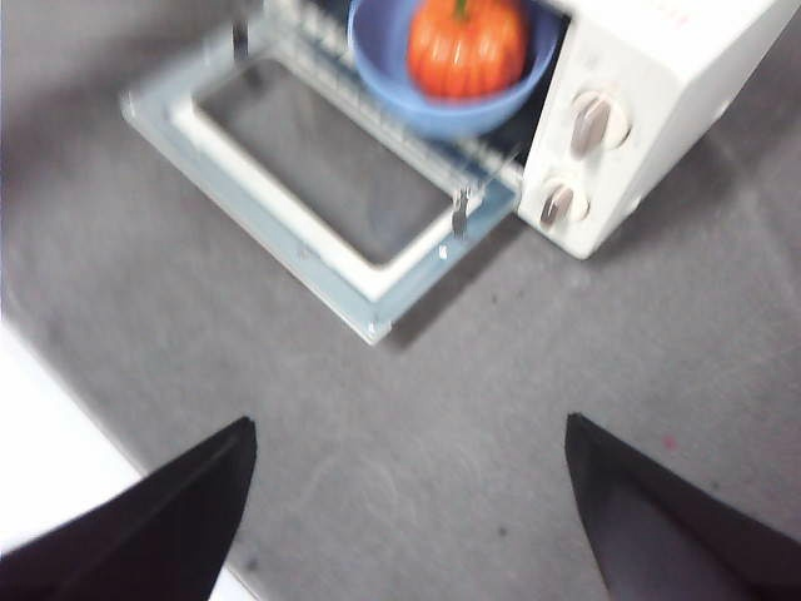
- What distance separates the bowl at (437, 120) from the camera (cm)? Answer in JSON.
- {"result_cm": 36.3}
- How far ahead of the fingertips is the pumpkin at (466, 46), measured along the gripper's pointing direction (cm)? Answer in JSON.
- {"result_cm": 28.4}
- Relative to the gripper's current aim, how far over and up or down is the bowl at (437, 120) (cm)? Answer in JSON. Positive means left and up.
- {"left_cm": -1.7, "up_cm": 4.7}
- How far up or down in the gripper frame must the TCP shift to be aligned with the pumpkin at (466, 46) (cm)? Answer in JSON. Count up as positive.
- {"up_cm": 9.1}
